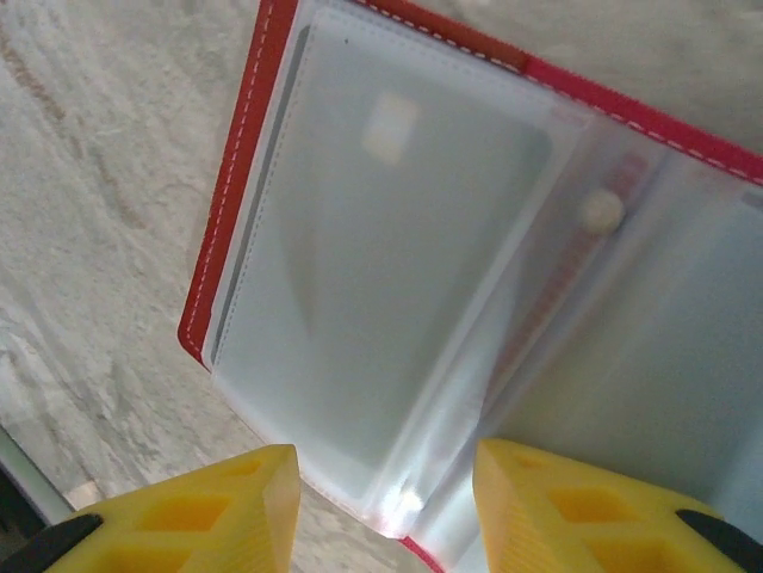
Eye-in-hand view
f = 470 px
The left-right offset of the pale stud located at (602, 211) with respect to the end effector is 3.7 centimetres to the right.
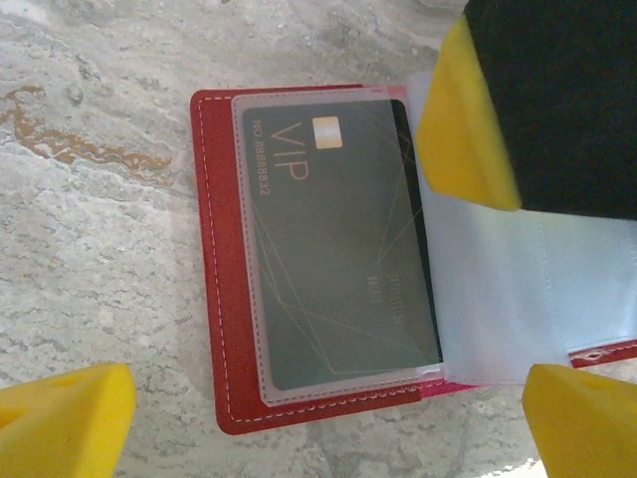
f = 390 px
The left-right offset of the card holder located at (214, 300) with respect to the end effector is 3.4 centimetres to the left.
